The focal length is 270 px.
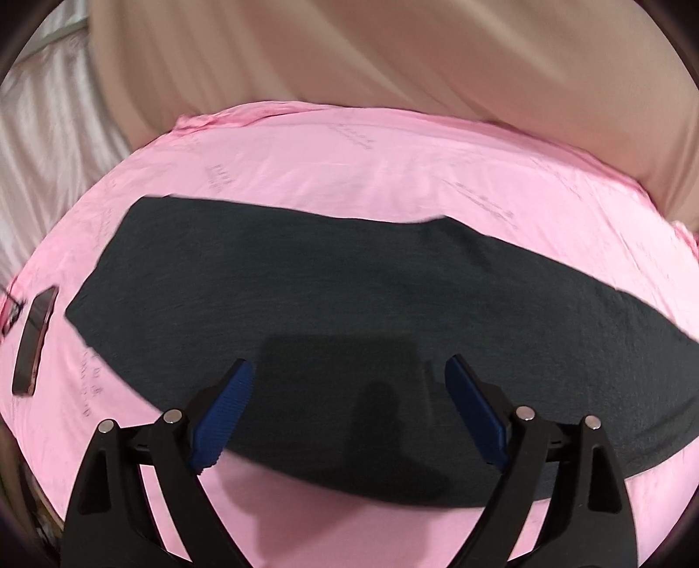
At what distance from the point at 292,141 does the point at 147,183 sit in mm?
293

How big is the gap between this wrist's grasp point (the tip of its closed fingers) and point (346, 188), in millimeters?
228

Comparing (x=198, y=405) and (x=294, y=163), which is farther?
(x=294, y=163)

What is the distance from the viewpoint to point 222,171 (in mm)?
356

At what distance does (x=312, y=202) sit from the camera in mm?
289

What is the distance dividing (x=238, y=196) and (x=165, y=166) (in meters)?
0.274

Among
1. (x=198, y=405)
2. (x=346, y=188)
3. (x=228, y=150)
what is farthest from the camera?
(x=228, y=150)

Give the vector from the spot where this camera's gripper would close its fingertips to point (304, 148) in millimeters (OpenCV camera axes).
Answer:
(-64, -250, 238)

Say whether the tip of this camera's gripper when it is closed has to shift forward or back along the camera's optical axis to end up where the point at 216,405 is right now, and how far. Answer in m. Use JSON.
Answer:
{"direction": "back", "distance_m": 0.052}

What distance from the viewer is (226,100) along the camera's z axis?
45.7 centimetres

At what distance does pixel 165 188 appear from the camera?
0.356m

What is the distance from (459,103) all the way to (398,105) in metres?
0.120

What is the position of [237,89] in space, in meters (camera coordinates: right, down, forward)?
(-0.240, -0.438, 0.435)

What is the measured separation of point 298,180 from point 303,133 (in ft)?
0.505

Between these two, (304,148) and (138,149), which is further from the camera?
(138,149)

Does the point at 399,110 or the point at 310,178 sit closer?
the point at 310,178

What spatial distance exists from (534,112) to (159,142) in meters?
0.848

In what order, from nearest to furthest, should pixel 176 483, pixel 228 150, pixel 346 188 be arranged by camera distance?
1. pixel 176 483
2. pixel 346 188
3. pixel 228 150

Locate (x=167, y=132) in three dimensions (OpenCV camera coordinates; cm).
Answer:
(-48.5, -42.8, 51.9)

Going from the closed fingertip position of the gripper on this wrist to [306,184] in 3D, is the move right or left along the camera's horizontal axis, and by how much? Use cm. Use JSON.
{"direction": "left", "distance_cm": 4.9}

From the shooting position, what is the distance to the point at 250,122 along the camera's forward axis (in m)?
0.466

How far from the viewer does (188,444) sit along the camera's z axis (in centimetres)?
6.0

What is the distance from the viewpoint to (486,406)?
7.6 cm

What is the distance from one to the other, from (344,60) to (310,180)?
0.295m

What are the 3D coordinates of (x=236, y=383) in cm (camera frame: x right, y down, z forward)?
(-4.4, 3.7, 9.6)

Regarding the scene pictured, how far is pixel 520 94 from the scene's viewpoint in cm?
30.5

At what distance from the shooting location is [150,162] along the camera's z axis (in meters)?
0.433
